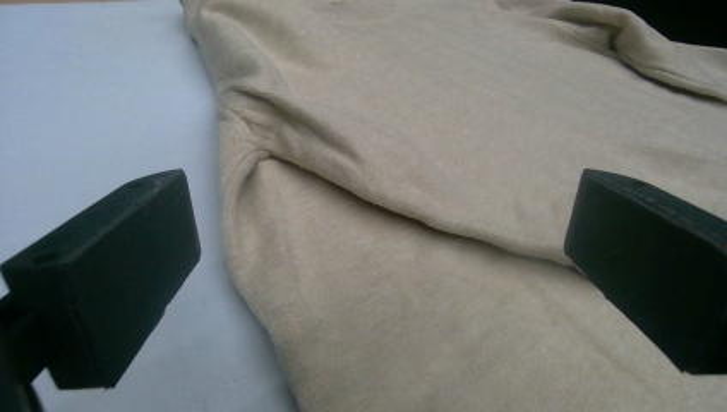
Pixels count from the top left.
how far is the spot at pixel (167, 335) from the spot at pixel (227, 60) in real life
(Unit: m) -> Approximately 0.162 m
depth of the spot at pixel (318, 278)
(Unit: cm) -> Approximately 14.4 cm
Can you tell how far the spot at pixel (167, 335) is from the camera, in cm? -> Approximately 12.4 cm
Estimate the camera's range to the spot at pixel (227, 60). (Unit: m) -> Approximately 0.220 m
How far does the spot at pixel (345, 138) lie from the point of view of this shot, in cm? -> Approximately 17.9 cm
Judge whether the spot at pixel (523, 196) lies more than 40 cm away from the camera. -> No
